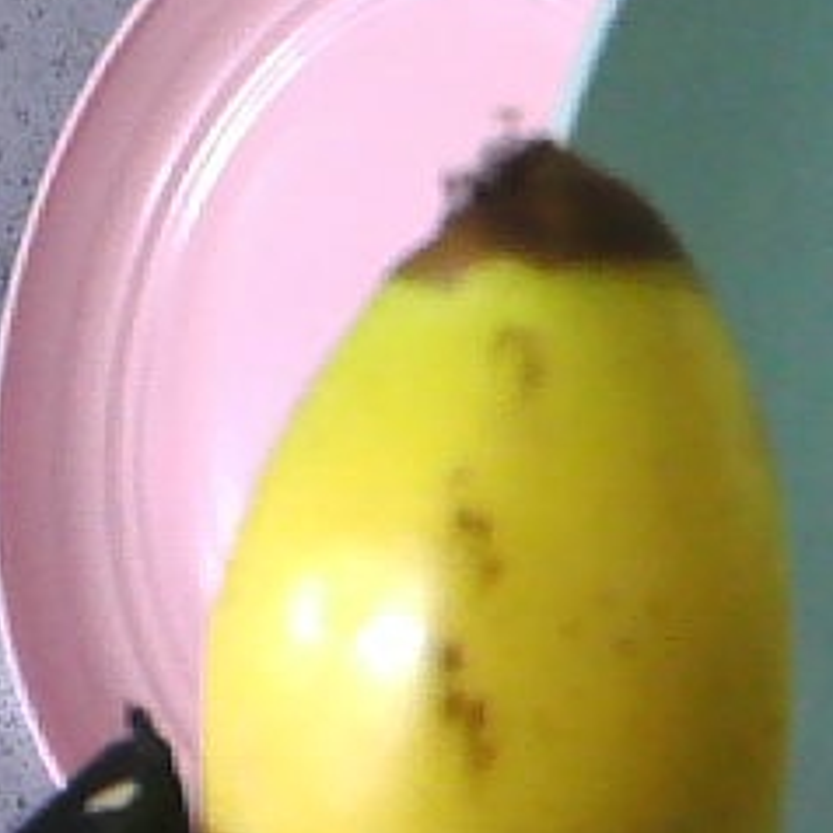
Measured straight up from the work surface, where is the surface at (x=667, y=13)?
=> It's 8.2 centimeters up.
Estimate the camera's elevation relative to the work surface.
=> The camera is at 22.0 centimeters.
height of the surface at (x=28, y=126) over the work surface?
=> Its height is 0.0 centimeters.
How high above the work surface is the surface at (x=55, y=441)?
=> It's 1.8 centimeters up.
